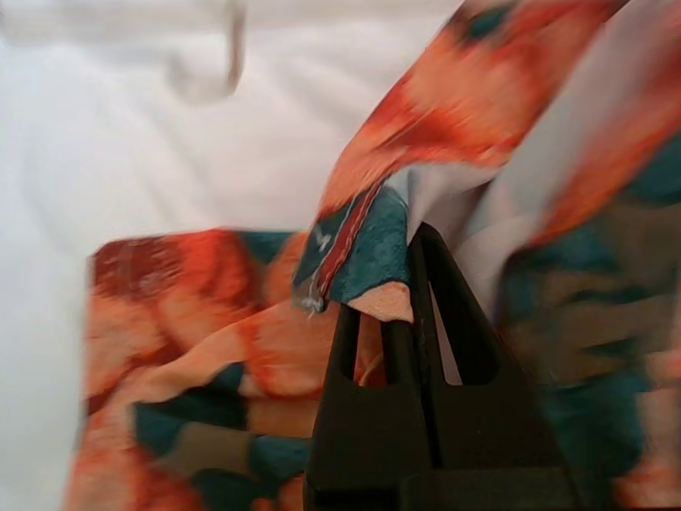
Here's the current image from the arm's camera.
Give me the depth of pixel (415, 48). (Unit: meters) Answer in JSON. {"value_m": 0.25}
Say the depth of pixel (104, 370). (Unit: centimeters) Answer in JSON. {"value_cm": 19}
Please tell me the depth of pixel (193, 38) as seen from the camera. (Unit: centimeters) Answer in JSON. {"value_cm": 25}
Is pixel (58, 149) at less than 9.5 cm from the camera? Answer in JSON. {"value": false}
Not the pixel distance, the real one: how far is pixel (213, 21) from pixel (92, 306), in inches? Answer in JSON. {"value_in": 6}
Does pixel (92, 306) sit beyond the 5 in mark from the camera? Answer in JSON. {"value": true}
